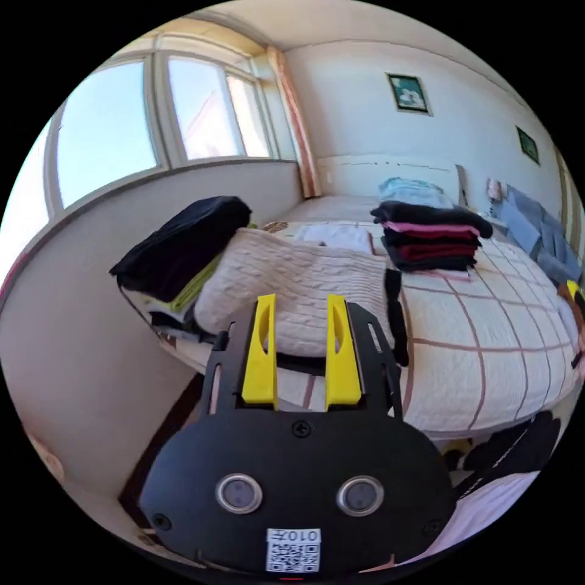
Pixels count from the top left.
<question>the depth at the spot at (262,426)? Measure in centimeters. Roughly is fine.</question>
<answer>Somewhere near 5 centimeters.</answer>
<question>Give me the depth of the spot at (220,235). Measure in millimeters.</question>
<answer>Roughly 398 millimeters.</answer>
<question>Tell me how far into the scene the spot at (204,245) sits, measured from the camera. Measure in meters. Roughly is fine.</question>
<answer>About 0.37 meters.</answer>
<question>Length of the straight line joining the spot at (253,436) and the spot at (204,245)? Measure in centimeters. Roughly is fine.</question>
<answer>approx 43 centimeters</answer>
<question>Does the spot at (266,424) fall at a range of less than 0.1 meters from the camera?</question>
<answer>yes</answer>
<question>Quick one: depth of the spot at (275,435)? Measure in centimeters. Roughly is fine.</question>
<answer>About 4 centimeters.</answer>
